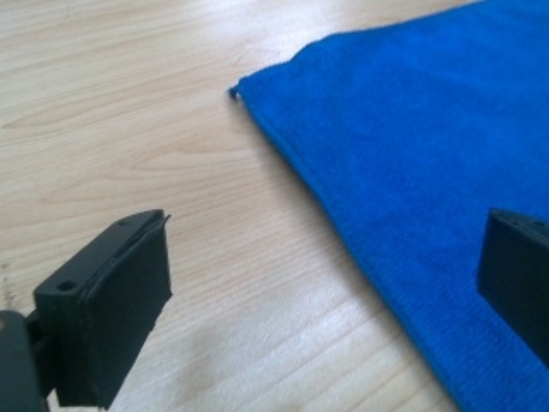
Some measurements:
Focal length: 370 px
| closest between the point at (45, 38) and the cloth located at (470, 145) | cloth located at (470, 145) |
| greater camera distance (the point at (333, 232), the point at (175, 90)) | point at (175, 90) |
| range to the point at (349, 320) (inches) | 5.5 |
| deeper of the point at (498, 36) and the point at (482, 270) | point at (498, 36) |
